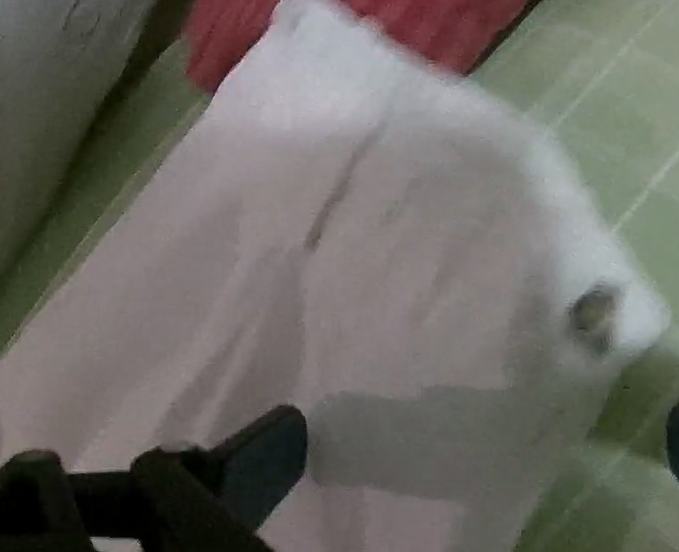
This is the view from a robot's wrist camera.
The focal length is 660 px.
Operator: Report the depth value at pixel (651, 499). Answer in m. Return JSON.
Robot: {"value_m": 0.137}
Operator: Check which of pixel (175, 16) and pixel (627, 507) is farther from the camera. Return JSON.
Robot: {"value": "pixel (175, 16)"}
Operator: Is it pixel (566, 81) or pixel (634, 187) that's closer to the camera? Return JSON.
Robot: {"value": "pixel (634, 187)"}
